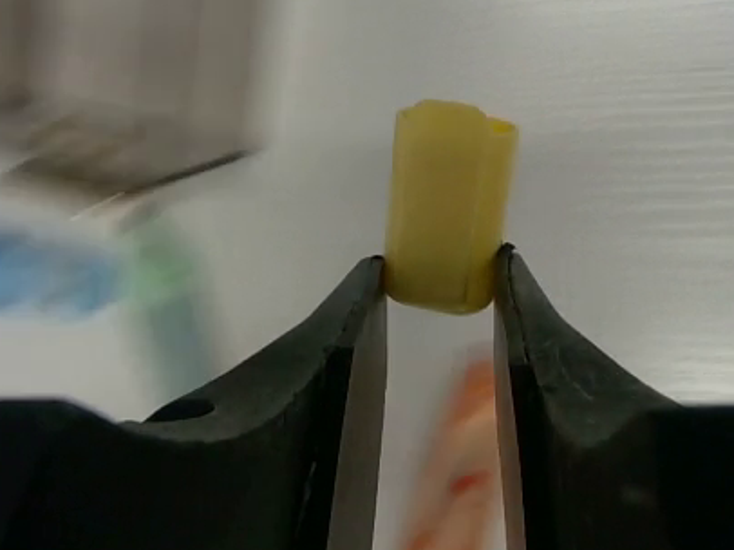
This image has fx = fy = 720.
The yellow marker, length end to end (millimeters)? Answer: about 40 mm
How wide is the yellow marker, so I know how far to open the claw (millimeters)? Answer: about 21 mm
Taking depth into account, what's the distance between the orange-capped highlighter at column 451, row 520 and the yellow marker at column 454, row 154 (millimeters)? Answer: about 152 mm
